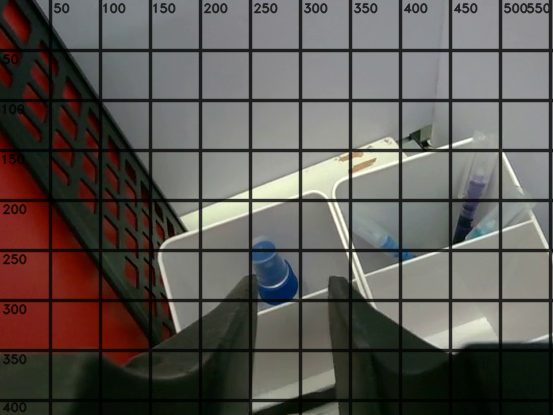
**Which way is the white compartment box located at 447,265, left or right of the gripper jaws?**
right

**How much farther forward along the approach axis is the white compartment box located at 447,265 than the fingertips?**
approx. 1.8 in

